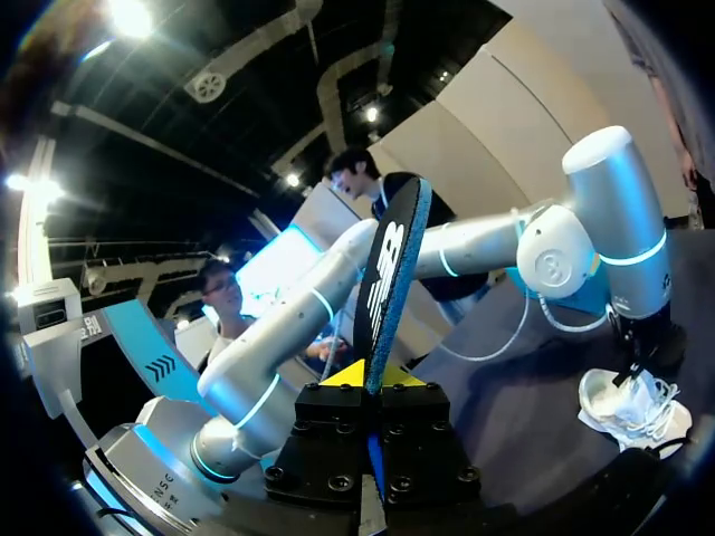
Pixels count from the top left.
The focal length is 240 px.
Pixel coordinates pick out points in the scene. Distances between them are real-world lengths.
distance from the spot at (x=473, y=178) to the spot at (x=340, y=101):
360 cm
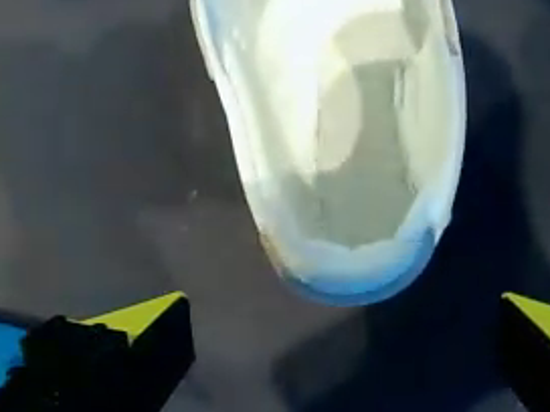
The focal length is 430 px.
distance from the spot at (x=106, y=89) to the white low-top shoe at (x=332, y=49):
15 cm
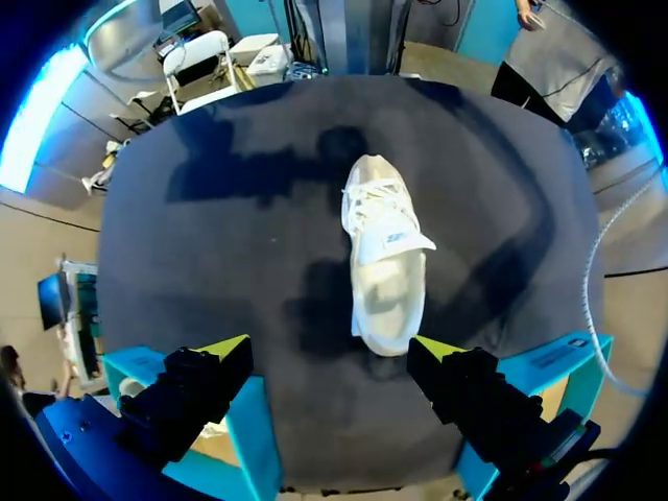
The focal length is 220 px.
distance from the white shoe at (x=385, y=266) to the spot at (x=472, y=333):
23 cm
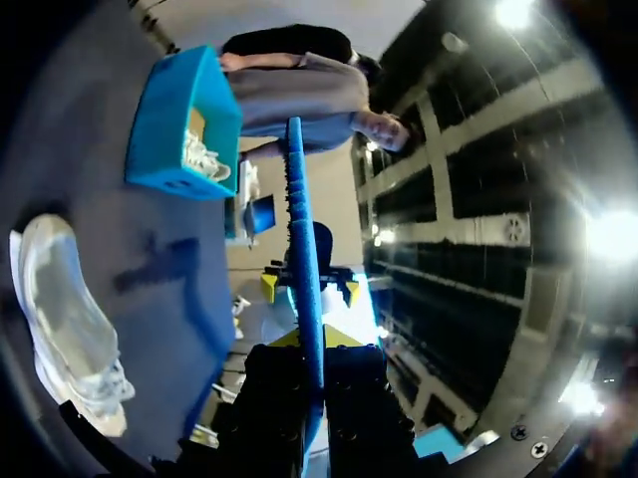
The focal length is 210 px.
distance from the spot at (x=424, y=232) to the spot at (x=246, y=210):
383 cm
